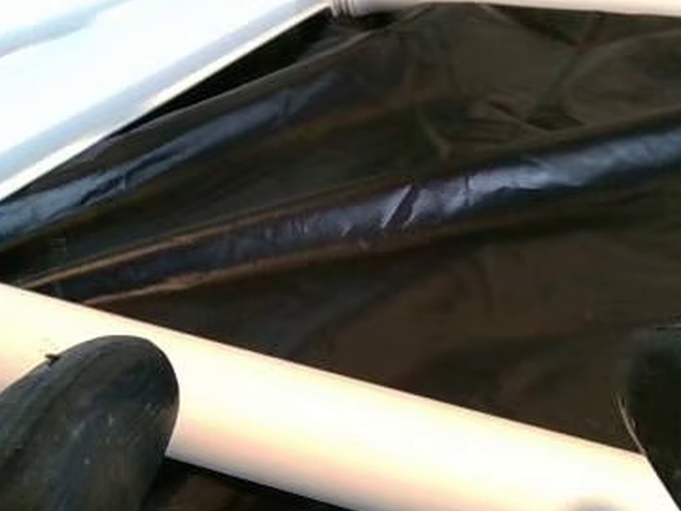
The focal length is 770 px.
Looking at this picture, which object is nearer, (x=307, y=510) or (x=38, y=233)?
(x=307, y=510)

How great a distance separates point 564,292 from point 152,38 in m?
0.250

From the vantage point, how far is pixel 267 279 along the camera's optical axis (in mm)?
273

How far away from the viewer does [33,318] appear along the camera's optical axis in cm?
19.9

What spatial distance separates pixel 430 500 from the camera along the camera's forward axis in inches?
6.44

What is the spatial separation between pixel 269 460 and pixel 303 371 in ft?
0.075

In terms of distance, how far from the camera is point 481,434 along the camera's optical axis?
16.7 centimetres

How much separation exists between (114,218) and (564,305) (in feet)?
0.597

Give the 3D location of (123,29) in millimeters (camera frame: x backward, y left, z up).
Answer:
(-370, 104, 108)

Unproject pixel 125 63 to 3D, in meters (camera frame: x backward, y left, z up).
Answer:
(-0.375, 0.104, 0.093)

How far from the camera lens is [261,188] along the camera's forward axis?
0.334m

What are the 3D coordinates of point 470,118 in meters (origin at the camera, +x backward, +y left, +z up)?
(-0.390, -0.066, 0.069)

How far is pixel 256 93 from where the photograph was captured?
406 mm

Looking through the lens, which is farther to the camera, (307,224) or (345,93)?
(345,93)

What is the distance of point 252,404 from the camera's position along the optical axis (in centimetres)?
17.7

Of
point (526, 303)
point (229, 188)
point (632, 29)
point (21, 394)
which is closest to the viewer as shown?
point (21, 394)

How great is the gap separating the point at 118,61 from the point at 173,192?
0.275 feet

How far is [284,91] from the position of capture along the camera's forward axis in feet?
1.365

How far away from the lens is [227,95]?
40.3 cm

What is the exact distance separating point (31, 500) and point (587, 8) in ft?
1.786

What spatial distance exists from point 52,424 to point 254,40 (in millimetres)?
441

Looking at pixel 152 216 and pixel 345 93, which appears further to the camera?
pixel 345 93

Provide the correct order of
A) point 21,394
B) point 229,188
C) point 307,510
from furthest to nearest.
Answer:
point 229,188 → point 307,510 → point 21,394
